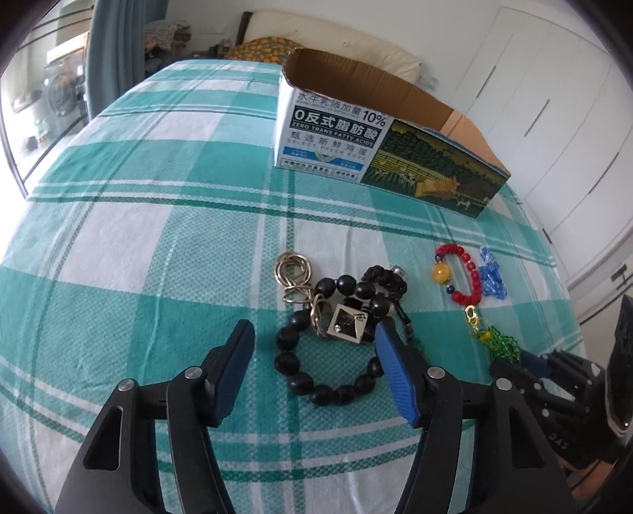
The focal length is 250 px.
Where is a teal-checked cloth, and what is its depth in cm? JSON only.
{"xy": [150, 240], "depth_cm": 13.8}
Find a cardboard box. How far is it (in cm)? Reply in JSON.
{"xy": [352, 122], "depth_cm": 17.7}
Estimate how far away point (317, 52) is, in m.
0.251
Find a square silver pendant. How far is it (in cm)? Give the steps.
Position in the image: (348, 322)
Edge pixels: (331, 318), (364, 329)
Span in pixels = sqrt((364 - 331)^2 + (329 - 318)^2) = 35 px
Physical span ≈ 2.0 cm
Depth = focal length * physical span / span in pixels = 250 * 2.0 / 35 = 14.3 cm
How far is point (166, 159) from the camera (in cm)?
18.4
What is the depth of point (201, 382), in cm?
6.7
